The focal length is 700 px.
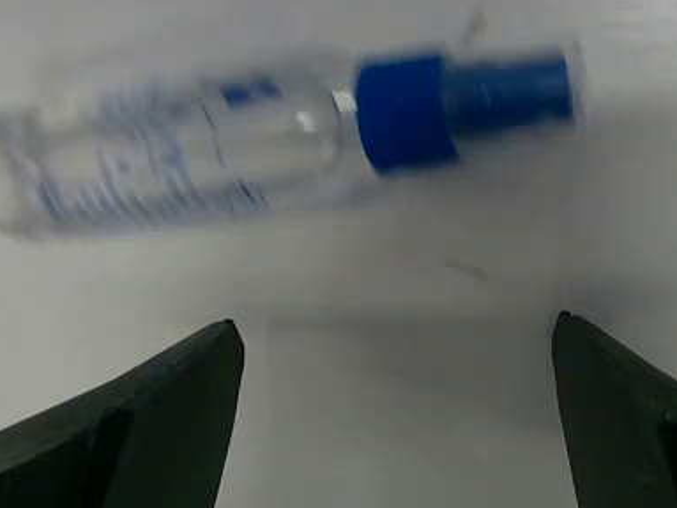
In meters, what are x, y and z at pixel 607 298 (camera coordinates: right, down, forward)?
(0.057, 0.009, 0.143)

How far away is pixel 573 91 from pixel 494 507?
0.097 m

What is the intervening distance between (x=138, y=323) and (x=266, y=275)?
0.134ft

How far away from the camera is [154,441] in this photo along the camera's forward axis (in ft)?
0.350

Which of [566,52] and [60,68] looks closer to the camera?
[566,52]

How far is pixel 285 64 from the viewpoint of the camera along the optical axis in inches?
6.28

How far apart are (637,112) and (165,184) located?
0.112 metres

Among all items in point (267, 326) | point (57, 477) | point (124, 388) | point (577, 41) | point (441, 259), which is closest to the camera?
point (57, 477)

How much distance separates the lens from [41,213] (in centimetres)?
19.5

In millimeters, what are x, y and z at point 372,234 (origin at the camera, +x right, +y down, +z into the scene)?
(8, -4, 160)

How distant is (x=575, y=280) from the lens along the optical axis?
0.144 m

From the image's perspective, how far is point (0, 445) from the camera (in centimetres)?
8.9

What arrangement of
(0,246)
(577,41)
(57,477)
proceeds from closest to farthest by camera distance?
1. (57,477)
2. (577,41)
3. (0,246)

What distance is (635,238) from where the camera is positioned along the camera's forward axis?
5.42 inches

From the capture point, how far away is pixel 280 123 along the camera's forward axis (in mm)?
163

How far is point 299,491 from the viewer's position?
0.600ft

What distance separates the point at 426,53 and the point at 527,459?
0.093m

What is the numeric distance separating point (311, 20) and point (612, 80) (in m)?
0.066

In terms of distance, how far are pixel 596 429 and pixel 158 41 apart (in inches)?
5.14

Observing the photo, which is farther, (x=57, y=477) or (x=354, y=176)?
(x=354, y=176)

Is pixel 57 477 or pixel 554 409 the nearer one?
pixel 57 477

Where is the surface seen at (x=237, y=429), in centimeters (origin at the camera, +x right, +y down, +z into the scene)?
(-2.6, 4.5, 18.6)

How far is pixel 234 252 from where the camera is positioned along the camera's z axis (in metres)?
0.175
